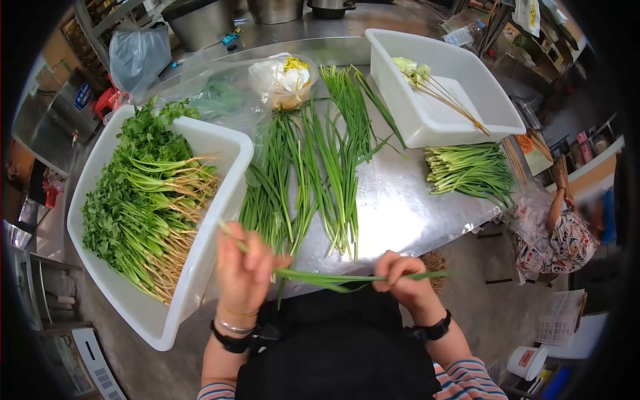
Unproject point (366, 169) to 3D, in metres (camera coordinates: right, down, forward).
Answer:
(0.113, -0.068, 0.454)

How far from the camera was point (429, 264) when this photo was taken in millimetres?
680

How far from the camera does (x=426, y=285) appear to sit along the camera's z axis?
0.266 meters

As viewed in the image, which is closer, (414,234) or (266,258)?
(266,258)

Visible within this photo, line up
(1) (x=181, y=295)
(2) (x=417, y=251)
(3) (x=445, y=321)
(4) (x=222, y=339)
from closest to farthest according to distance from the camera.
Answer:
(1) (x=181, y=295)
(4) (x=222, y=339)
(3) (x=445, y=321)
(2) (x=417, y=251)

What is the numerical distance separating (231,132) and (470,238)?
1.466m

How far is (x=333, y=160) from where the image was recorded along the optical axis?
17.53 inches

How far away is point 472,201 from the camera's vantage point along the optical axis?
0.440 m

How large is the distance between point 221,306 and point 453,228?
1.658 feet

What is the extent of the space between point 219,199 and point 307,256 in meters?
0.202

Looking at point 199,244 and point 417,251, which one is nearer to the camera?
point 199,244

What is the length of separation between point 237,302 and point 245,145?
22.4 cm

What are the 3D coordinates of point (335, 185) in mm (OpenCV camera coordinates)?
(38, -28, 414)

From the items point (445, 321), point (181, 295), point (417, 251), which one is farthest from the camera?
point (417, 251)

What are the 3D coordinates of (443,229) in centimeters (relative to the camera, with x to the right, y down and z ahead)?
(29.8, 7.0, 41.4)

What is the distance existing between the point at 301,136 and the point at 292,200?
0.155m

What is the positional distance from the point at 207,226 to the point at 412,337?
1.220 feet

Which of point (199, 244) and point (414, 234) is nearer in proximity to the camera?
point (199, 244)

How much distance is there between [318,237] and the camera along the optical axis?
39.6 centimetres

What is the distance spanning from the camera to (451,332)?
258mm

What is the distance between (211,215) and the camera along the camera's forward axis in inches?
10.03

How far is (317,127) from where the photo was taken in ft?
1.557

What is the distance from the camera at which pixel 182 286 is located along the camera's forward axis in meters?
0.216
